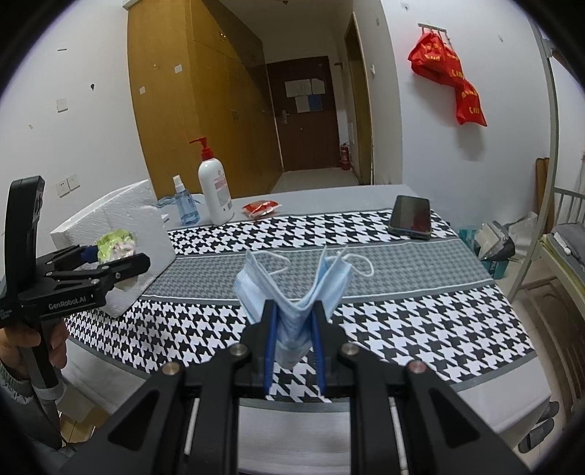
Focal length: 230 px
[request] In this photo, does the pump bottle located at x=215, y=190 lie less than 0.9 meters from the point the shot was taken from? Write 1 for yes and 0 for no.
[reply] 1
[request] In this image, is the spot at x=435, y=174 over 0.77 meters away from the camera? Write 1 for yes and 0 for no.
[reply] 1
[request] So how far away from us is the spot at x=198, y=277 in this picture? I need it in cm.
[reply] 33.1
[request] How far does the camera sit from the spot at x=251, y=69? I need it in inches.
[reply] 85.7
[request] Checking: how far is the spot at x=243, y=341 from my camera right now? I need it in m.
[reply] 0.086
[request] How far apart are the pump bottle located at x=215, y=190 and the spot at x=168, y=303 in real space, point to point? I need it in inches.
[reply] 10.1
